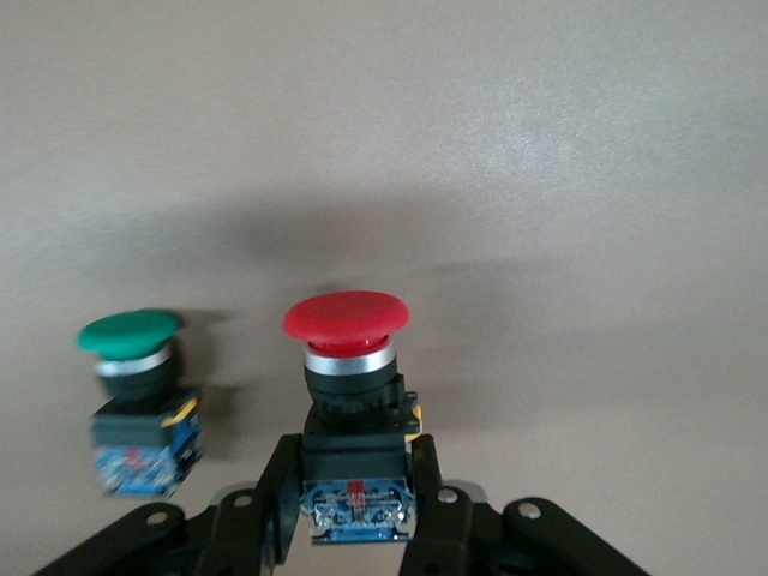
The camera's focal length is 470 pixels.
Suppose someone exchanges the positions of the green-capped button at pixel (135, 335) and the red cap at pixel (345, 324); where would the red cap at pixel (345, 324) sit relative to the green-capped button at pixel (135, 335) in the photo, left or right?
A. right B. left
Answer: B
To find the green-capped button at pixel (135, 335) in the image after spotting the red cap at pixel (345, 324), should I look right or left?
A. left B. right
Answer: A
